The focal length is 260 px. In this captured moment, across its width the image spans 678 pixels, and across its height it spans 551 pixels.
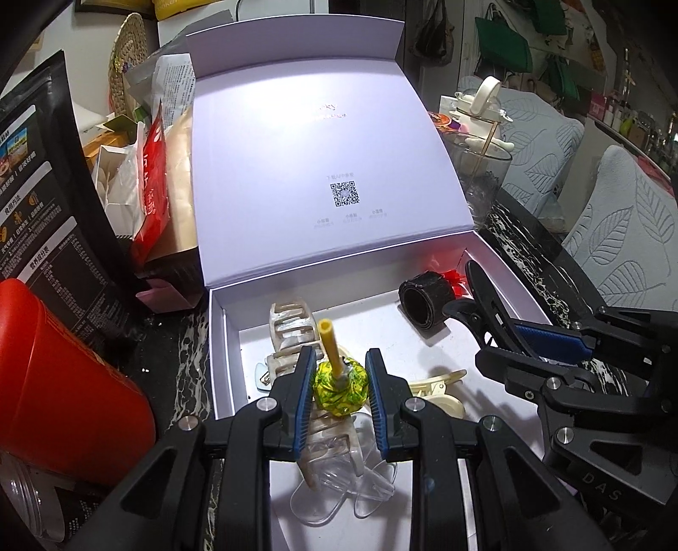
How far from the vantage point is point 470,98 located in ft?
0.95

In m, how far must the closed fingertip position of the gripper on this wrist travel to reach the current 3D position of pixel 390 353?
0.07

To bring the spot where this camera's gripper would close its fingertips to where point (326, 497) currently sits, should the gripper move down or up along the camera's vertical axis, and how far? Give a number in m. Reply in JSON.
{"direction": "down", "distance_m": 0.098}

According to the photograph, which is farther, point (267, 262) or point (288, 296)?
point (288, 296)

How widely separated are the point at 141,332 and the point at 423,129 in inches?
13.13

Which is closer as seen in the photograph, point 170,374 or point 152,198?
point 152,198

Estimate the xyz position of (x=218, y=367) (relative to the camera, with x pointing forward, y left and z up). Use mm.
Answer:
(135, 69, -47)

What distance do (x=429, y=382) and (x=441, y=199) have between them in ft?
0.48

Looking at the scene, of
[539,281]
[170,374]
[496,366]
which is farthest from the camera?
[539,281]

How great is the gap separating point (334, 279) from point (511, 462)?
0.16 m

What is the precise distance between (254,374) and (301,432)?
0.392ft

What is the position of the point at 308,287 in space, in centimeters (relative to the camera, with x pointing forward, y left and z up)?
(19.0, 2.1, 0.0)

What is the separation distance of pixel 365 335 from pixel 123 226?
22.4 centimetres

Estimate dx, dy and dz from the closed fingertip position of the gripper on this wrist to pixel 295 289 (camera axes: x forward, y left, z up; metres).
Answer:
(0.057, 0.030, 0.033)

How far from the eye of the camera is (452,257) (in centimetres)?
21.8

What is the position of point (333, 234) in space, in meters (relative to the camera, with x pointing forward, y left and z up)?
(0.179, 0.003, 0.036)

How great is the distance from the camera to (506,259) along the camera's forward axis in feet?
0.86

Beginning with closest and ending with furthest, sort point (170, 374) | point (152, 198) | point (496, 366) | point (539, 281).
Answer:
1. point (496, 366)
2. point (152, 198)
3. point (170, 374)
4. point (539, 281)

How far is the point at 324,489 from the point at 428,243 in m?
0.19

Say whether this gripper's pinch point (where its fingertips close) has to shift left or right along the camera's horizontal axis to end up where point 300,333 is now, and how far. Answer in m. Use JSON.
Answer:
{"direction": "left", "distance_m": 0.022}

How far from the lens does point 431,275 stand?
0.19 m

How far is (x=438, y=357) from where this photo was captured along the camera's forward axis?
0.19 m

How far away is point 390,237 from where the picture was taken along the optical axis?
7.33 inches

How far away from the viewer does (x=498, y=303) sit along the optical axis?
0.12 m

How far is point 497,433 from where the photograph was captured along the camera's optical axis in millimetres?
58

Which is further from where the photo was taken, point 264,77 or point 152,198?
point 264,77

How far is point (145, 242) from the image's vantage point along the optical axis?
158 mm
